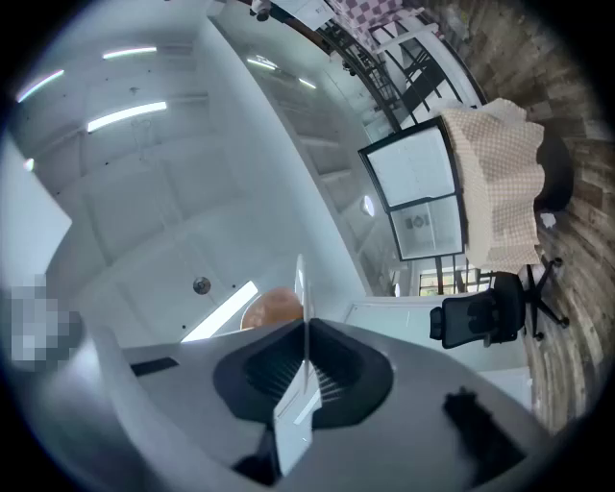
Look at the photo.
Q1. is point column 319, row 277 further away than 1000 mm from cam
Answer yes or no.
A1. Yes

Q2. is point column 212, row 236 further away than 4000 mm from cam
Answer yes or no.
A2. No

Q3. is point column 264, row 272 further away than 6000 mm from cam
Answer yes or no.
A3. No

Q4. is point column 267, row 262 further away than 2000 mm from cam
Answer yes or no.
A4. Yes

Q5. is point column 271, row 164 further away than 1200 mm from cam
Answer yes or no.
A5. Yes

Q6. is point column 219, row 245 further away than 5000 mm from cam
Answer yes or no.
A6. No

